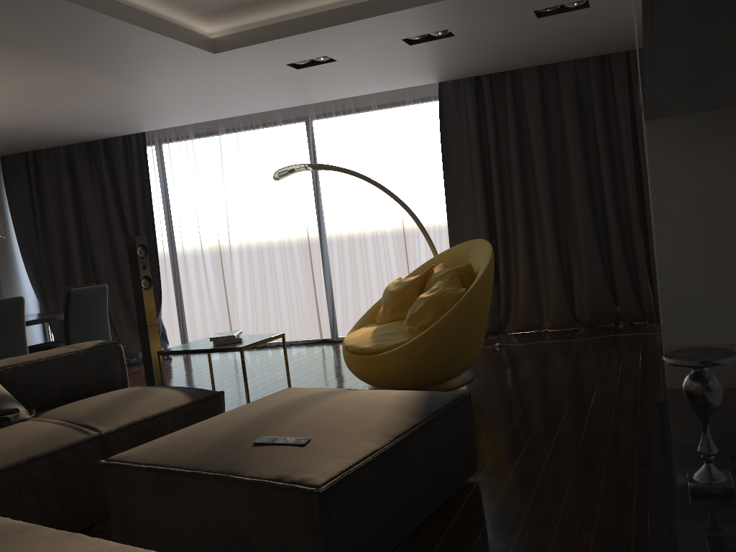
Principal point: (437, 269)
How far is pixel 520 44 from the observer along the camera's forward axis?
198 inches

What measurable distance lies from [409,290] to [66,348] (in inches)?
88.4

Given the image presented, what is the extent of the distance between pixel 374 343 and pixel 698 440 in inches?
87.2

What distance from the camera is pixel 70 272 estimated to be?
746 centimetres

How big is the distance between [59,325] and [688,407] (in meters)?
7.15

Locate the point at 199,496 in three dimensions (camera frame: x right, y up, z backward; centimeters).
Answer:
(-78, -74, -208)

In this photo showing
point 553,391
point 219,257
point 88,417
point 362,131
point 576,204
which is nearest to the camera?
point 88,417

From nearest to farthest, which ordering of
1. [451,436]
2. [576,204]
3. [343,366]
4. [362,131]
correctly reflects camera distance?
[451,436] < [343,366] < [576,204] < [362,131]

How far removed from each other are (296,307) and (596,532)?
17.6 feet

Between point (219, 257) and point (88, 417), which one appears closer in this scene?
point (88, 417)

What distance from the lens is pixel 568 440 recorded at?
3.12 metres

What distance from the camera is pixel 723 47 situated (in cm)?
153

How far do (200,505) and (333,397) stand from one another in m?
0.74

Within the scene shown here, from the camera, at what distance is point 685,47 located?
1.49 m

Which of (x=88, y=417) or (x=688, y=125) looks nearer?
(x=688, y=125)

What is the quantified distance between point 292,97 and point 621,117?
305cm

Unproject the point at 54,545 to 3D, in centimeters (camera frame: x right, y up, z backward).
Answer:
(-97, -70, -160)

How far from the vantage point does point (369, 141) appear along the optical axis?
22.2 ft

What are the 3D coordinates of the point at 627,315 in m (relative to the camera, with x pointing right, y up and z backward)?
(1.83, -0.44, -6.09)

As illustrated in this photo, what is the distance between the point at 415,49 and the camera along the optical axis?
4.87 meters

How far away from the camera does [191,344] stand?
3.91 meters

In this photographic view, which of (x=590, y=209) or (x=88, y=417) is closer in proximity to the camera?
(x=88, y=417)

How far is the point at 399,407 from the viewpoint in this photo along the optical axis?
2.51 m
